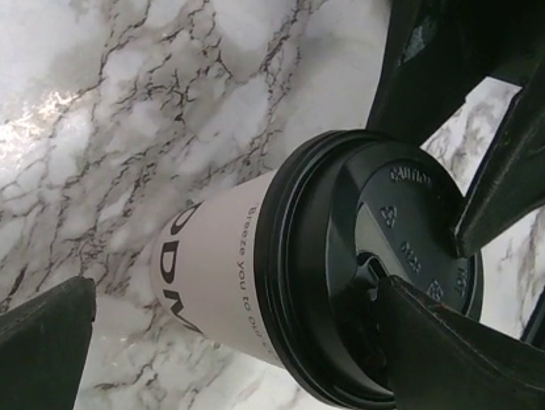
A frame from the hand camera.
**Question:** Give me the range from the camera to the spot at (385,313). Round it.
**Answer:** Roughly 14 centimetres.

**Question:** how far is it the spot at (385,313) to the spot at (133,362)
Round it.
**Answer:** Roughly 13 centimetres.

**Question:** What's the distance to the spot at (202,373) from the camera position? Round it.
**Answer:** Roughly 25 centimetres.

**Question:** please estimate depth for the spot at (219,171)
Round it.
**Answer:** Roughly 26 centimetres.

